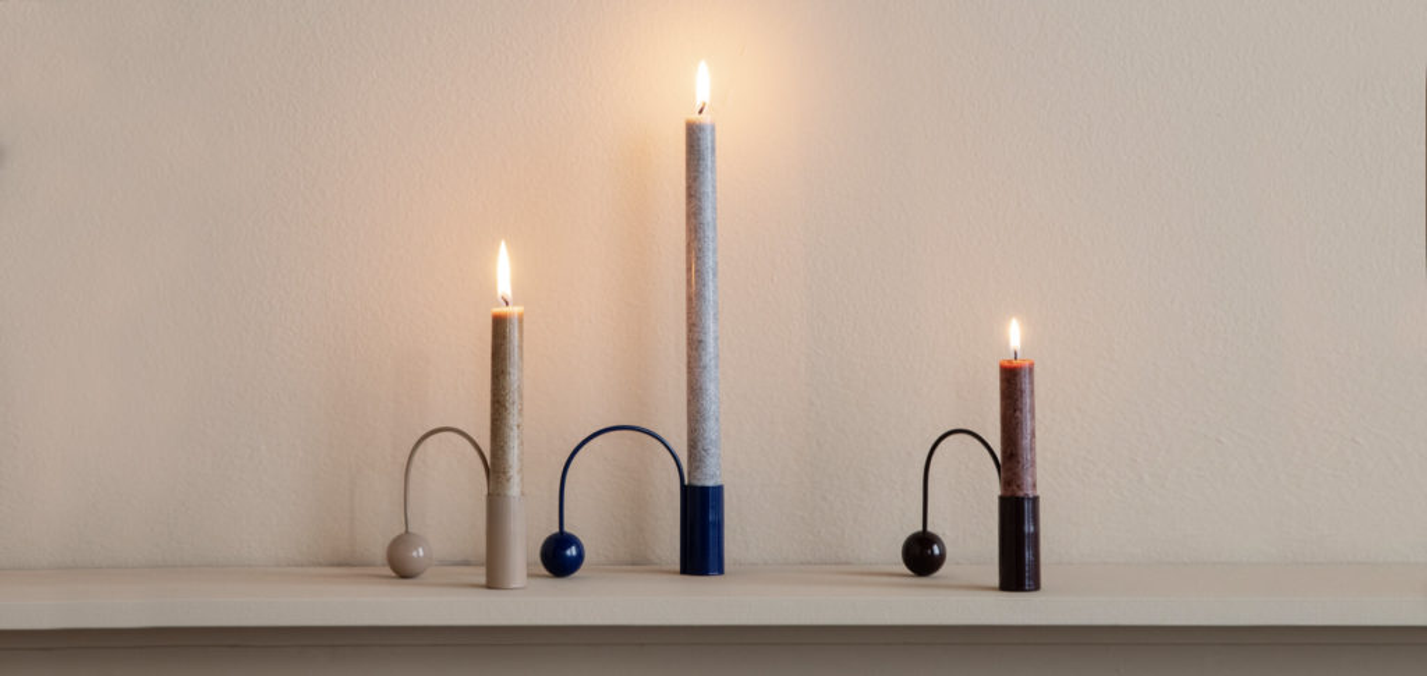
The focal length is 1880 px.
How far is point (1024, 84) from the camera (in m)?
1.44
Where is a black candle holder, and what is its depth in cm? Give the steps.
Pixel: (1008, 537)
Edge pixels: (923, 499), (1038, 559)
Size in the image = √((1038 − 923)² + (559 − 499)²) = 130 px
Actual size ≈ 9.0 cm
Depth = focal length × actual size / size in the image = 1880 × 9.0 / 130 = 130.2 cm
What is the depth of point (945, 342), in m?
1.43
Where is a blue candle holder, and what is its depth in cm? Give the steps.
Pixel: (574, 549)
Edge pixels: (541, 544), (722, 488)
Size in the image = √((722 − 541)² + (544 − 488)²) = 189 px
Actual size ≈ 13.5 cm
Depth = focal length × actual size / size in the image = 1880 × 13.5 / 189 = 134.3 cm
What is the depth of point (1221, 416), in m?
1.42
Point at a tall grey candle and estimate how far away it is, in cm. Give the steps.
Pixel: (701, 290)
Edge pixels: (701, 62), (704, 484)
Size in the image = √((704 − 701)² + (484 − 62)²) = 422 px
Actual size ≈ 30.5 cm
Depth = focal length × actual size / size in the image = 1880 × 30.5 / 422 = 135.9 cm
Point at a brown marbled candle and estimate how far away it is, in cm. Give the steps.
Pixel: (1017, 428)
Edge pixels: (1017, 360), (1017, 495)
Size in the image = 495 − 360 = 135 px
Actual size ≈ 9.4 cm
Depth = focal length × actual size / size in the image = 1880 × 9.4 / 135 = 130.9 cm
